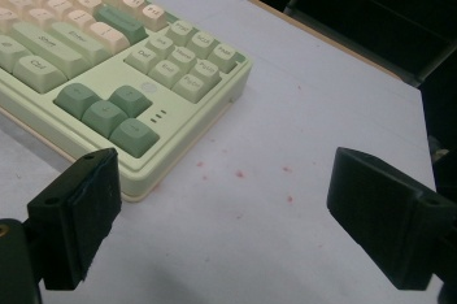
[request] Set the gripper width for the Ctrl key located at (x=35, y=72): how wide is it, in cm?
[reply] roughly 1.6 cm
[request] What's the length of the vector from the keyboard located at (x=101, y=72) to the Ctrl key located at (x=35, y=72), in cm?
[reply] roughly 3.7 cm
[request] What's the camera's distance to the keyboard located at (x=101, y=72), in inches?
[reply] roughly 6.8 in
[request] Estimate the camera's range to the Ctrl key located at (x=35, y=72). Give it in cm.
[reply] roughly 14.9 cm
